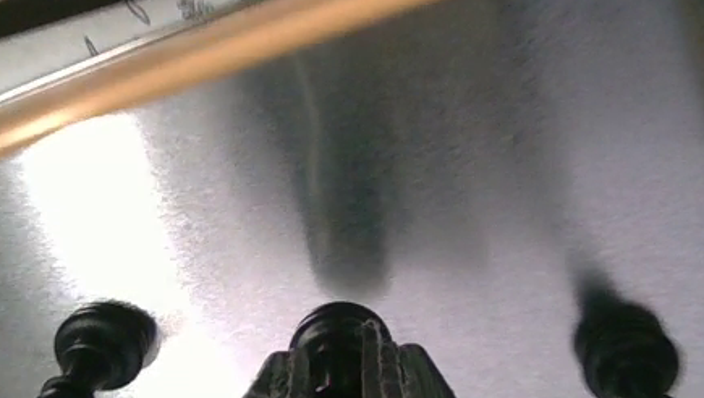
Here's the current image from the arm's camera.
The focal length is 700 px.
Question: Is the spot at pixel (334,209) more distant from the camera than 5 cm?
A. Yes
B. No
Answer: A

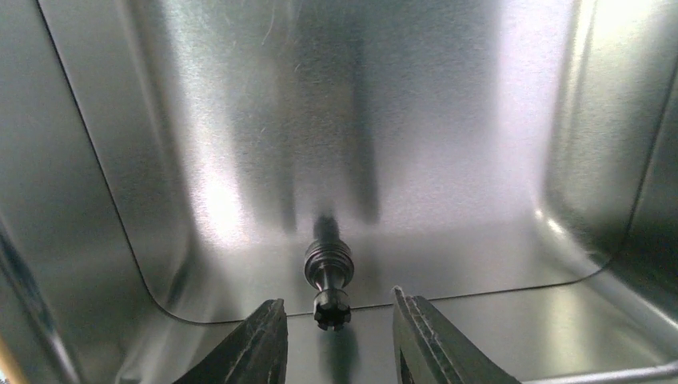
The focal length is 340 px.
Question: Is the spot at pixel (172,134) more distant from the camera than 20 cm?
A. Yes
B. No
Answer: B

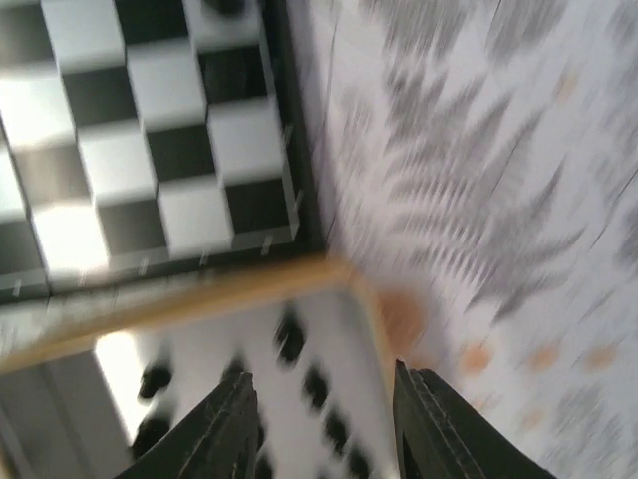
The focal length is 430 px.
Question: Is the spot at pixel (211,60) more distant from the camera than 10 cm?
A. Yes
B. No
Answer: A

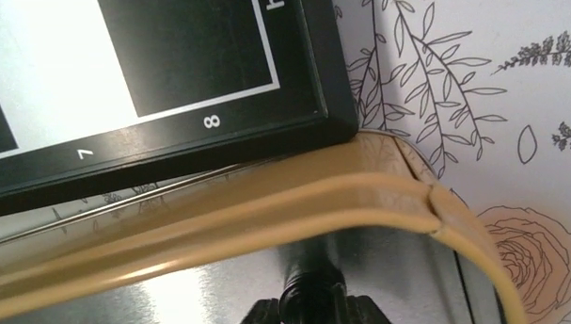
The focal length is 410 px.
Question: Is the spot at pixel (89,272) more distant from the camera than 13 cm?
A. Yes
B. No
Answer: B

